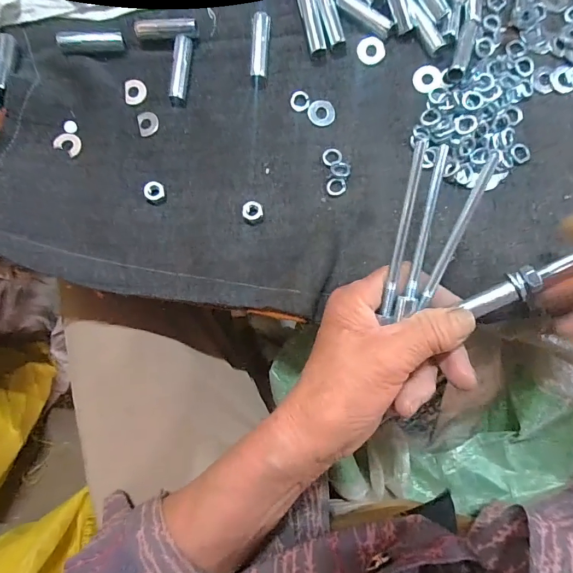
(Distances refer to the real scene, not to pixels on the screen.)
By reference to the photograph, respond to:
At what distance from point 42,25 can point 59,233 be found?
165 millimetres

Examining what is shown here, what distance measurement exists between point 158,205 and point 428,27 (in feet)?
0.725

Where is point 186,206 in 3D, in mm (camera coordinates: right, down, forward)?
(-68, -55, 271)

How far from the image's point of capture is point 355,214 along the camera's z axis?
0.258m

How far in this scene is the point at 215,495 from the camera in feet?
0.715

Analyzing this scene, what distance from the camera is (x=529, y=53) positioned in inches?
10.79

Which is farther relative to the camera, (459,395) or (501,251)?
(459,395)

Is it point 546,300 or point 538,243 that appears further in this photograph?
point 538,243

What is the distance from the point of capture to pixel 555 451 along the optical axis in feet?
1.086

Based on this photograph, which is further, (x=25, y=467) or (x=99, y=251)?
(x=25, y=467)

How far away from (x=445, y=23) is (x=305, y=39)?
9.6cm

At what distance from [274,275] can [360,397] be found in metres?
0.098

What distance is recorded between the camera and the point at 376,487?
371 mm

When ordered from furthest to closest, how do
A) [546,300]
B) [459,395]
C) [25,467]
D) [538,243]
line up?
[25,467] > [459,395] > [538,243] > [546,300]

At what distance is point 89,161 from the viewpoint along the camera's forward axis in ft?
0.910

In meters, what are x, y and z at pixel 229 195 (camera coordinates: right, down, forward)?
(-0.039, -0.062, 0.270)

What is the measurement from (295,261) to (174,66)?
16.4 centimetres

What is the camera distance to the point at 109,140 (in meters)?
0.280

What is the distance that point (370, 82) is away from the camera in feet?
0.918

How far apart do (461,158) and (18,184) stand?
302mm

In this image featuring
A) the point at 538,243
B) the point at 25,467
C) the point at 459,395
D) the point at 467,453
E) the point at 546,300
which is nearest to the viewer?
the point at 546,300

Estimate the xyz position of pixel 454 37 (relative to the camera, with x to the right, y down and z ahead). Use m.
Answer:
(0.115, -0.170, 0.270)

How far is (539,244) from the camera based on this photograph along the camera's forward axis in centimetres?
26.1
